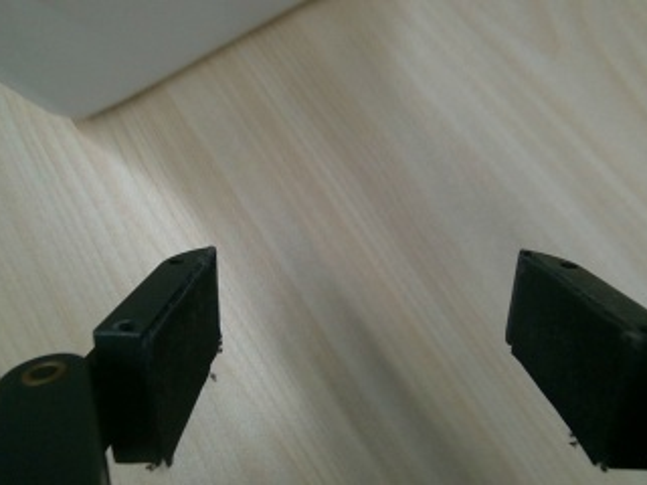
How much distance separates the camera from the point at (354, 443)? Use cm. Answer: about 15cm
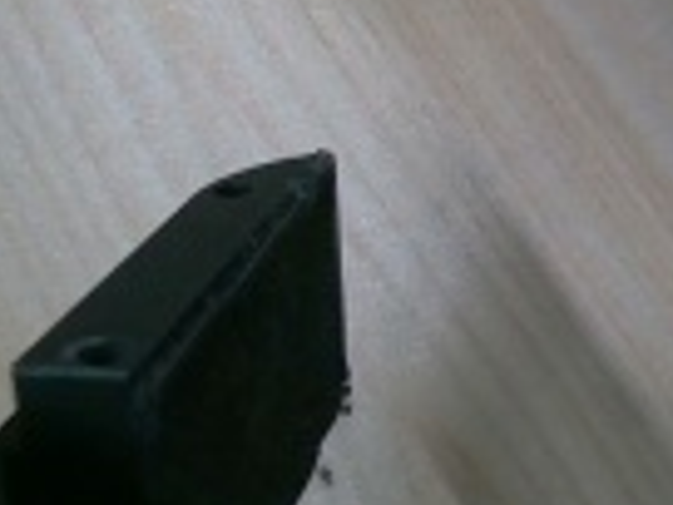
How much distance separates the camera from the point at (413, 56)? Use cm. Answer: about 13cm
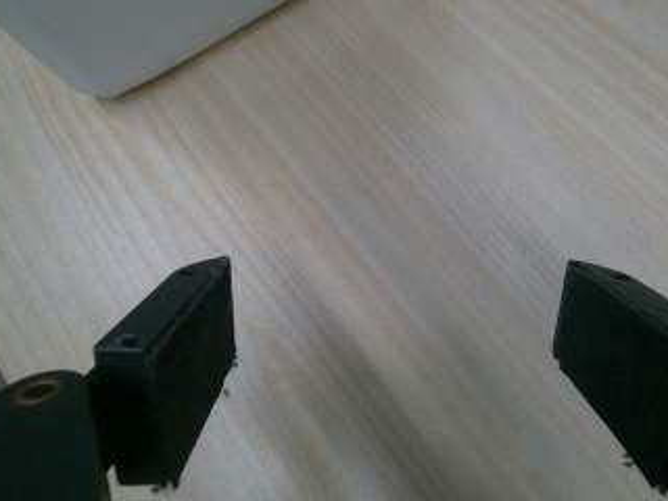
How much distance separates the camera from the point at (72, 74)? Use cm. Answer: about 14cm
